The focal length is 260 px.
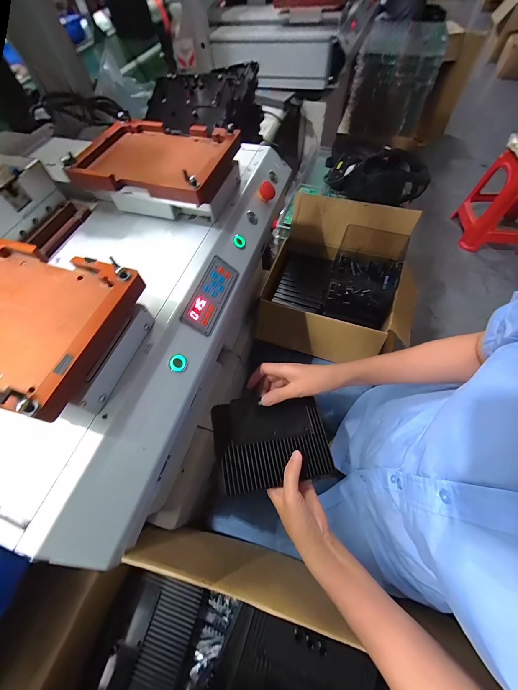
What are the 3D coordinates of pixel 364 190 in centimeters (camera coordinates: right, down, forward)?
(30.1, -44.1, 74.0)

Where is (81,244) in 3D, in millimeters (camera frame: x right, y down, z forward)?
(-266, -150, 388)

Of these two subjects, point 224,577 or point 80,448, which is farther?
point 224,577

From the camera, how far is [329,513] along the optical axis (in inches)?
19.82

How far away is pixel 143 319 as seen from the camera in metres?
0.301

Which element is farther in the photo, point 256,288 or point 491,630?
point 256,288

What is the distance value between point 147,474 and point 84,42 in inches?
83.86

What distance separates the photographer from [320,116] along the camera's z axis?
2.877 ft

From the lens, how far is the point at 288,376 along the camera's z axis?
1.396ft

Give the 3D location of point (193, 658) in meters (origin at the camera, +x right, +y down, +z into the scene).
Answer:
(-0.109, 0.519, 0.430)

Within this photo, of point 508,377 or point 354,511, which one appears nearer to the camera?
point 508,377

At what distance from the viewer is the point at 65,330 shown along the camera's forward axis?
0.836 feet

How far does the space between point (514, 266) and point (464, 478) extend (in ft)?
5.546

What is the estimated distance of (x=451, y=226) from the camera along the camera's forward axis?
1437mm

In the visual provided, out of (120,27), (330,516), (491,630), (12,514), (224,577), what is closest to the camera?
(491,630)

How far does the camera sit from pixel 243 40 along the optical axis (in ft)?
2.521

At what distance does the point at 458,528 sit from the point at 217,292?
346 millimetres

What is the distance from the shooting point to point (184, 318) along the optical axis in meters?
0.324

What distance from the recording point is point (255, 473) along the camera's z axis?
37.1cm

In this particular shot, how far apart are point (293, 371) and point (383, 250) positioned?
17.16 inches

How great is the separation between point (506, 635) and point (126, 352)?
0.381 meters

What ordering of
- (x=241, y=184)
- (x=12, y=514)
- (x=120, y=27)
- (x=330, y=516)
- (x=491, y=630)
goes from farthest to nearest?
(x=120, y=27), (x=330, y=516), (x=241, y=184), (x=12, y=514), (x=491, y=630)

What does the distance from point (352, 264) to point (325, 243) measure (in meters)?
0.095
